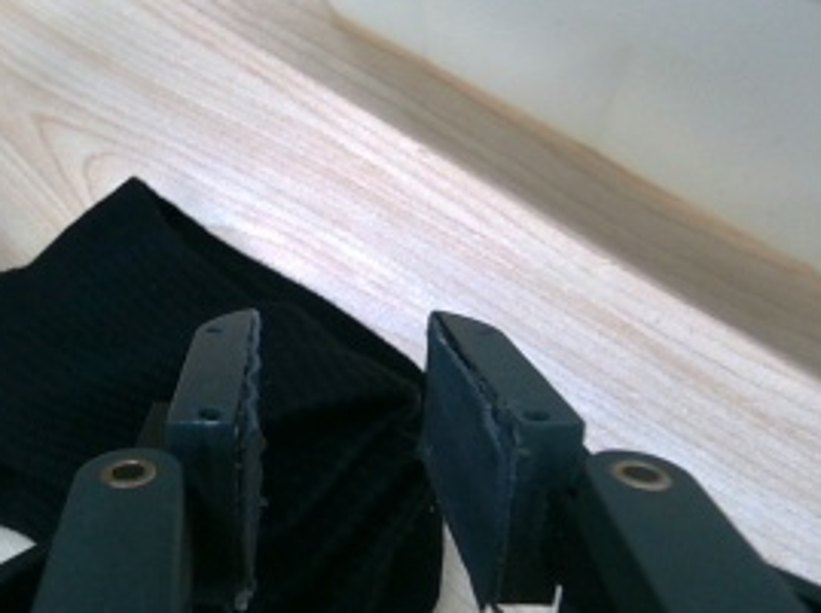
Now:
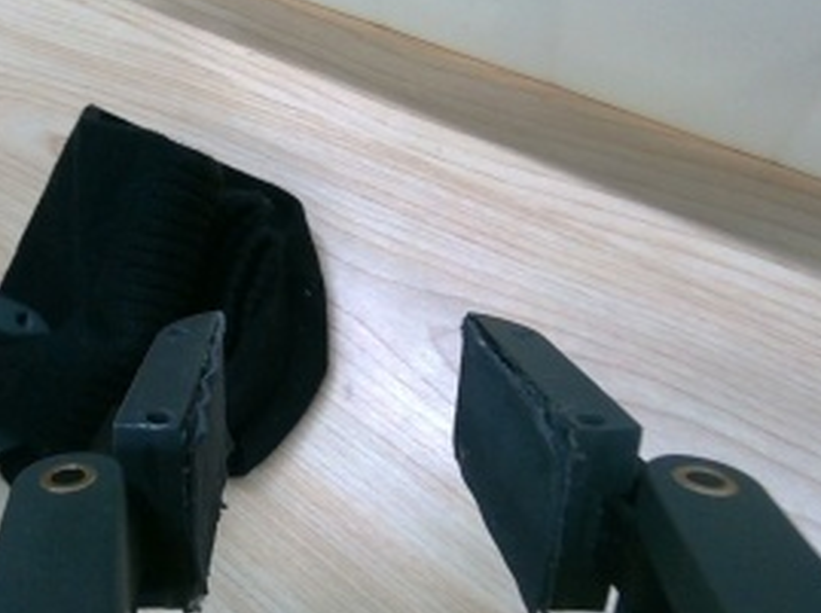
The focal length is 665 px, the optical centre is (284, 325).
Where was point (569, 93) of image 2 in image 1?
[818, 273]
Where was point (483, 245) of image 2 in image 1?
[711, 451]
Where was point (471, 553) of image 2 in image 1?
out of view
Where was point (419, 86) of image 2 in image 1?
[632, 232]
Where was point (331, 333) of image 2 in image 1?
hidden
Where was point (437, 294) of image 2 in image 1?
hidden
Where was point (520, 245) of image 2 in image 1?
[756, 459]
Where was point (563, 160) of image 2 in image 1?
[809, 358]
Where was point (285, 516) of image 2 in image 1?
out of view
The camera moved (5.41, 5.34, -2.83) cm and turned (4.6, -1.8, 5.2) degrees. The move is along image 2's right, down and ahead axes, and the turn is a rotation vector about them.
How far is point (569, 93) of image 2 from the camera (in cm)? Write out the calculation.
Match in image 1: (818, 273)
Lens distortion: small
Corrected for the turn = (818, 273) rotated by (-4.6, 1.8, -5.2) degrees = (845, 276)
Parallax in x = 845 - 569 = 276 px
Pixels from centre = 845 - 284 = 561 px
Depth = (focal length × move right - pixels from centre × move ahead) / parallax = (665 × 5.41 - 561 × (-2.83)) / 276 = (3597.65 - (-1587.63)) / 276 = 5185.28 / 276 = 18.8 cm
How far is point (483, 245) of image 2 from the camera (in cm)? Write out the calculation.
Match in image 1: (711, 451)
Lens distortion: small
Corrected for the turn = (711, 451) rotated by (-4.6, 1.8, -5.2) degrees = (761, 468)
Parallax in x = 761 - 483 = 278 px
Pixels from centre = 761 - 284 = 477 px
Depth = (focal length × move right - pixels from centre × move ahead) / parallax = (665 × 5.41 - 477 × (-2.83)) / 278 = (3597.65 - (-1349.91)) / 278 = 4947.56 / 278 = 17.8 cm
